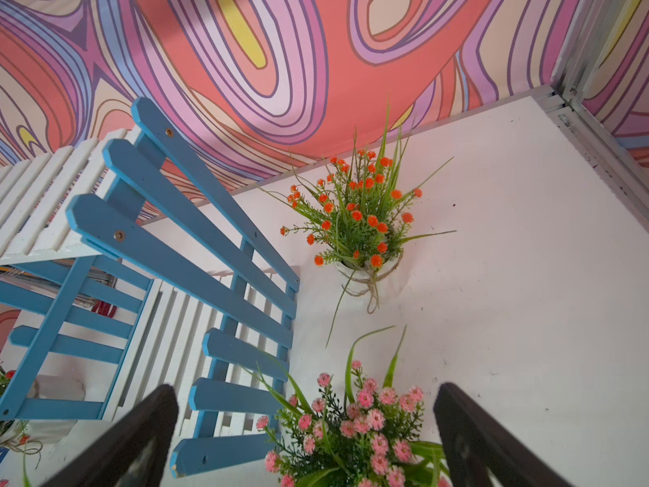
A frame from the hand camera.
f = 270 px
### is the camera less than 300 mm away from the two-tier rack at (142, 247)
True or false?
True

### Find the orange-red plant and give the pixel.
(357, 210)

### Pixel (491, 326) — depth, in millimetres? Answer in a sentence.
From where the picture was taken, pixel (491, 326) is about 322 mm away.

